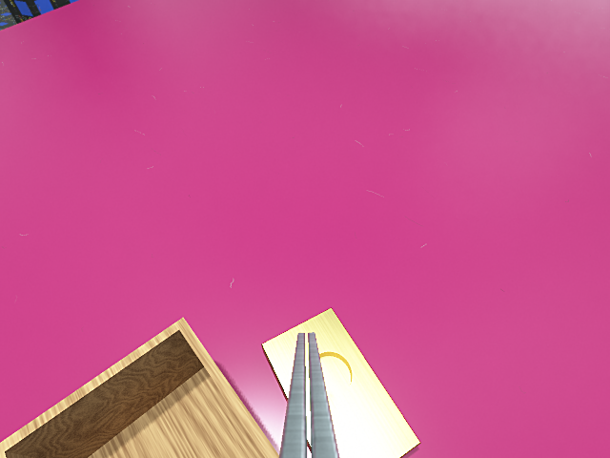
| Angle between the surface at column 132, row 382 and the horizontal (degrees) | 90 |
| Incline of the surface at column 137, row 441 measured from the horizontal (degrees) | 0 |
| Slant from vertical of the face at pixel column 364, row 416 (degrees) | 90 |
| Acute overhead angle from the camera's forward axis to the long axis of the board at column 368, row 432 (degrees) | 29 |
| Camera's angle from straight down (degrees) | 40 |
